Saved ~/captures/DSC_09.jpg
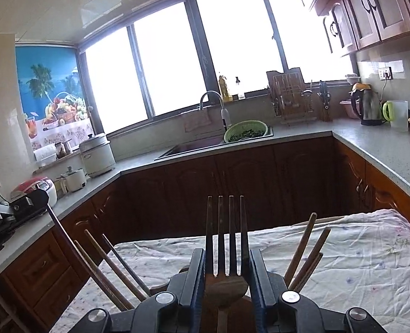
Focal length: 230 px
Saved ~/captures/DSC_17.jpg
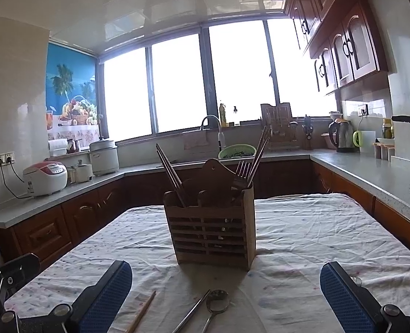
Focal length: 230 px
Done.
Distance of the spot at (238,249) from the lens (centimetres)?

That's 35.3 centimeters.

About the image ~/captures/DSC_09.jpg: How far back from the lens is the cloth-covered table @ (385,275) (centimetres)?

About 25.7 centimeters from the camera.

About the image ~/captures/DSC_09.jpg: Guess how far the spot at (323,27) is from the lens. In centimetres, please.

It's roughly 138.9 centimeters from the lens.

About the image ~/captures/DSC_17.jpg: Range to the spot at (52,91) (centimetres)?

About 175.1 centimeters from the camera.

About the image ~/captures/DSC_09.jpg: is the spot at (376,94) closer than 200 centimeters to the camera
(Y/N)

Y.

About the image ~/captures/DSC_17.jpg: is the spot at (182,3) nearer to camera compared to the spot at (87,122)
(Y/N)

Y.

